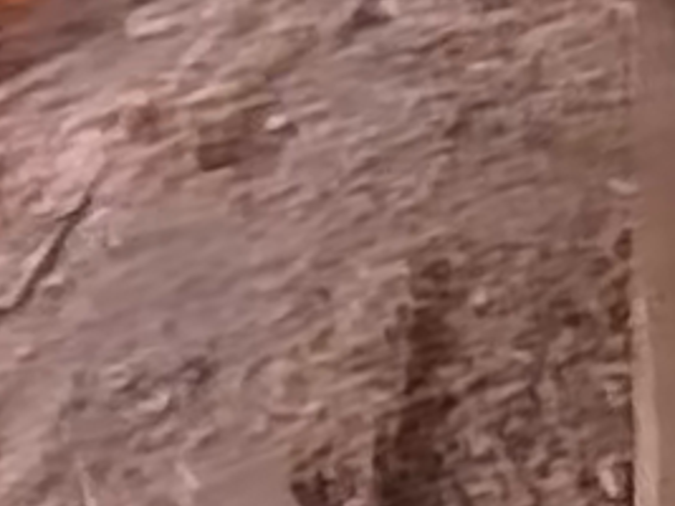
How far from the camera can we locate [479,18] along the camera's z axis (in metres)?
1.108

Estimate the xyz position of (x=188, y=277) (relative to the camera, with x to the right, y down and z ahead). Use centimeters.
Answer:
(-7.3, 1.2, 99.3)

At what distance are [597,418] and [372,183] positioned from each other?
0.637ft

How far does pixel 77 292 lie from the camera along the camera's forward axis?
997 mm

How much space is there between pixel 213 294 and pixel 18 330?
0.094 metres

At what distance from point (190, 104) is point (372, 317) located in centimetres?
19.8

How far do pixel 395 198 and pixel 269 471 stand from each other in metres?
0.192

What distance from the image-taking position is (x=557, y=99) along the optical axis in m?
1.048

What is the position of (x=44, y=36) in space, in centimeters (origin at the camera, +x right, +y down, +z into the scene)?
(-16.4, -12.1, 115.6)

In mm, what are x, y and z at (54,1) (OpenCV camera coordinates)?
(-160, -143, 1170)

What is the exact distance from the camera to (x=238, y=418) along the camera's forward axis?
91.6cm

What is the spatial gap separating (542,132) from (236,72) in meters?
0.176

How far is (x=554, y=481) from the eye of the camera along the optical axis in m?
0.871

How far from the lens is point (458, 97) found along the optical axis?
104.3 cm

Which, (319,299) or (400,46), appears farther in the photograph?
(400,46)

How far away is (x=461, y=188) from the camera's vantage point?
1.002 metres

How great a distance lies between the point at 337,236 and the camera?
3.268 ft

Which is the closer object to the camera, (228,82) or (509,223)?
(509,223)

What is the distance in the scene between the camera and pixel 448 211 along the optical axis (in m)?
0.993

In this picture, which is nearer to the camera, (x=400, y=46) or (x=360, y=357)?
(x=360, y=357)

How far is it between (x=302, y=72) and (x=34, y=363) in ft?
0.737
